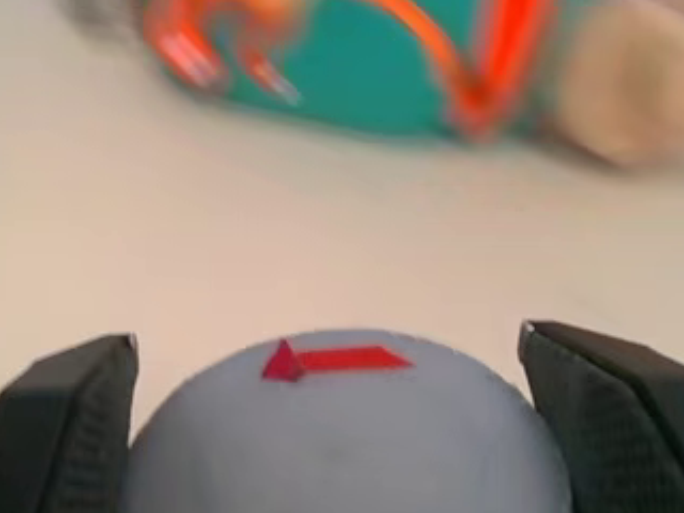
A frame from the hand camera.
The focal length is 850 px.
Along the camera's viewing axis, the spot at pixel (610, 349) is 3 in out.
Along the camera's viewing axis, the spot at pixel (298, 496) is 3 in out.
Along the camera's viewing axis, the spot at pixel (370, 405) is 3 in out.
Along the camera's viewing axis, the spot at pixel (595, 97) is 14 in out.
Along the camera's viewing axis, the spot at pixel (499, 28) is 15 in out.
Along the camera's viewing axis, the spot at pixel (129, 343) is 4 in out.
